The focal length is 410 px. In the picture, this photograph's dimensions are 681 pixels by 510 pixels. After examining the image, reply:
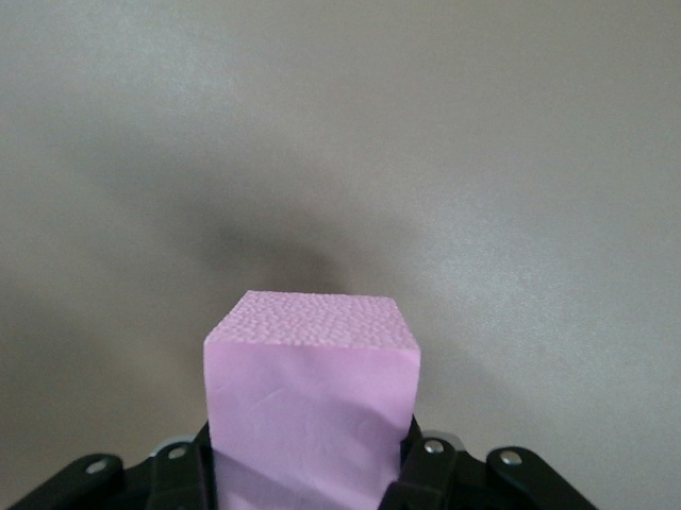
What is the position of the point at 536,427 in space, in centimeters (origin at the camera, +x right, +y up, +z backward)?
(11.1, -9.8, -23.4)

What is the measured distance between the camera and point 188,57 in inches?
9.65

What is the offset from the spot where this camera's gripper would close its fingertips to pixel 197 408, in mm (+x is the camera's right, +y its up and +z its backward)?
(-79, -34, -89)

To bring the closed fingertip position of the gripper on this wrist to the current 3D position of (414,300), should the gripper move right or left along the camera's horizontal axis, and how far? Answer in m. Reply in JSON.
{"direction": "right", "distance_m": 0.052}

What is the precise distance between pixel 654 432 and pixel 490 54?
0.231 meters

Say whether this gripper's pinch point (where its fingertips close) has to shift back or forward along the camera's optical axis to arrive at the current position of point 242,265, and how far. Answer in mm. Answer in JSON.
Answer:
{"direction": "forward", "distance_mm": 83}

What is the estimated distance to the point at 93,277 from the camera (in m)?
0.256

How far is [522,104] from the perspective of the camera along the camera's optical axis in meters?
0.228

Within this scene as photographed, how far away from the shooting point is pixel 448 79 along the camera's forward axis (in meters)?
0.231

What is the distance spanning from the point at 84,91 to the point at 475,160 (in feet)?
0.788

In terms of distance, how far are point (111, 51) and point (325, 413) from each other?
257 mm

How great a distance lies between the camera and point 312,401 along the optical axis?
0.112 m

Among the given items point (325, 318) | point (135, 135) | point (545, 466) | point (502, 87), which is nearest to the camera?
point (545, 466)

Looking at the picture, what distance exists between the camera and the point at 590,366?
0.230 m

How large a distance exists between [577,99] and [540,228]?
0.074m

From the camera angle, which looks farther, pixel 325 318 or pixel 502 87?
pixel 502 87

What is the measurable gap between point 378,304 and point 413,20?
172 millimetres

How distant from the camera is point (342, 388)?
0.111 metres

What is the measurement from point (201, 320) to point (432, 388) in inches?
5.65

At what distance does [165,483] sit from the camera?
96mm

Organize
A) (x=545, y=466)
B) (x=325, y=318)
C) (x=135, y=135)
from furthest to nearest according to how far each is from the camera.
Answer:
(x=135, y=135), (x=325, y=318), (x=545, y=466)

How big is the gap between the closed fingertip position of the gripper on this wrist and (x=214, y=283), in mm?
116

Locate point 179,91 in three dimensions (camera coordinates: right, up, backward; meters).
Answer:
(-0.099, 0.099, -0.247)

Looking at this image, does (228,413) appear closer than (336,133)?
Yes

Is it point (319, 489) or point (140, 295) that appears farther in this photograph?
point (140, 295)

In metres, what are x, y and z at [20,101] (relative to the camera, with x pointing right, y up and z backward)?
(-0.202, 0.098, -0.256)

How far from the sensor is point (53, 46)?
25.3cm
